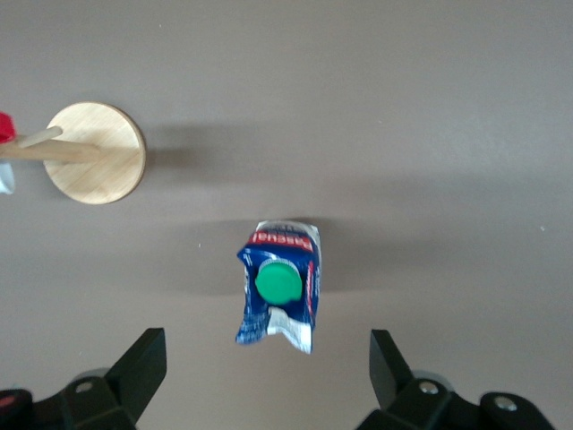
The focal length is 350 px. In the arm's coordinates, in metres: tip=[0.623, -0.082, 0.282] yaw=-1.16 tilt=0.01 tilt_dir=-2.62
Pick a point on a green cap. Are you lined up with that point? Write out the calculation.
Green cap: pixel (279, 282)
Where the gripper would land: (275, 288)
Error right in the picture: about 0.003 m
Error up in the picture: about 0.005 m
Picture right, in the arm's axes = (cos(yaw), sin(yaw)) = (cos(-1.16), sin(-1.16)) = (0.399, -0.917)
Picture up, in the arm's axes = (-sin(yaw), cos(yaw)) = (0.917, 0.399)
Move = error right * picture right + error up * picture up = 0.003 * (0.399, -0.917) + 0.005 * (0.917, 0.399) = (0.006, -0.001) m
New position = tip + move = (0.623, -0.082) + (0.006, -0.001) = (0.629, -0.083) m
Distance to move = sqrt(0.006^2 + (-0.001)^2) = 0.006 m
Lined up (within 0.02 m)? 0.006 < 0.02, so yes
